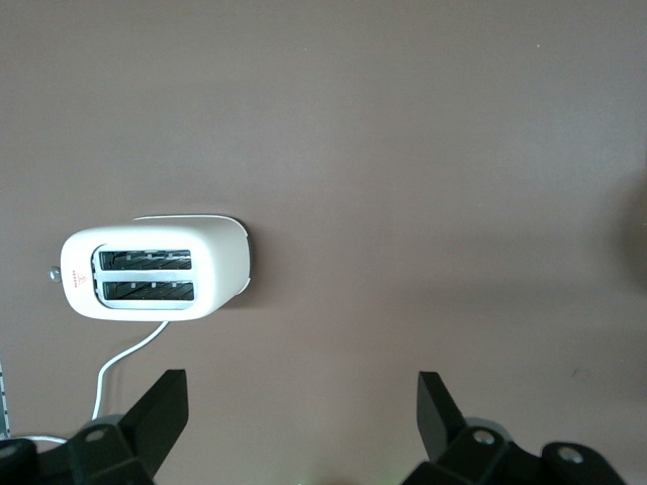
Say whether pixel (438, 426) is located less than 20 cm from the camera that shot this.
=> Yep
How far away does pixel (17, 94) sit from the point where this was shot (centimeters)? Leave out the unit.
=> 65.6
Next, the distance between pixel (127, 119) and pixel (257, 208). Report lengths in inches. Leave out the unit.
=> 10.3
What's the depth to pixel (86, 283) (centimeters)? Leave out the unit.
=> 53.4
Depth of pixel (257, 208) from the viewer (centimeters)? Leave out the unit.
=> 64.4
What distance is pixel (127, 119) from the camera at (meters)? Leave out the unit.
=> 0.644
